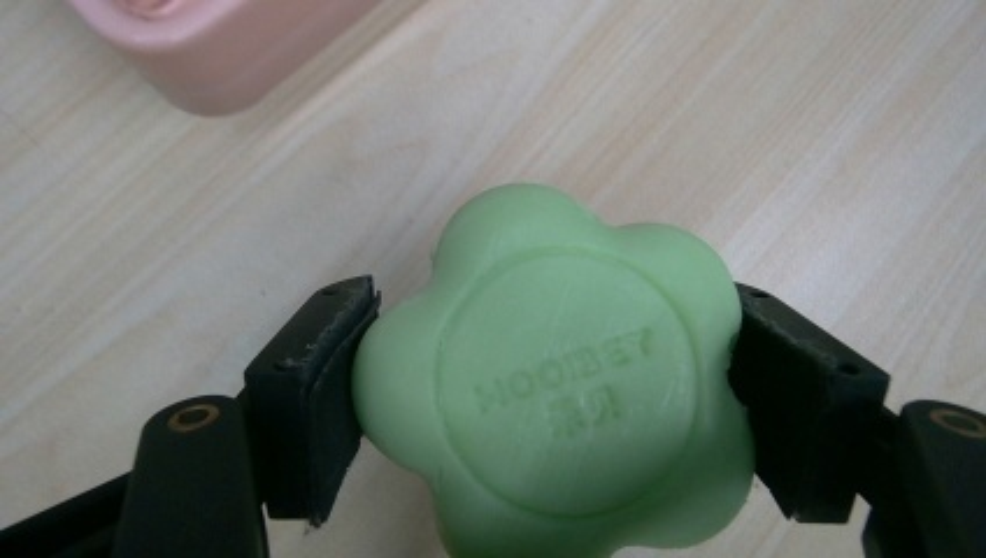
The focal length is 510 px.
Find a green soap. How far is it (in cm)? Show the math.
Position in the image: (542, 394)
Opposite edges: (353, 391), (728, 354)
Span in the image = √((728 - 353)² + (391 - 354)²) = 377 px
True span ≈ 5.8 cm
Distance = focal length · true span / span in the image = 510 · 5.8 / 377 = 7.8 cm
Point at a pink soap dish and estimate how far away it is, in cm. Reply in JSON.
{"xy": [215, 49], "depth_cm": 13.1}
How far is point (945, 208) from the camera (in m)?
0.16
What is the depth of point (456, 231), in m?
0.08
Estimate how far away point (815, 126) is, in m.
0.16
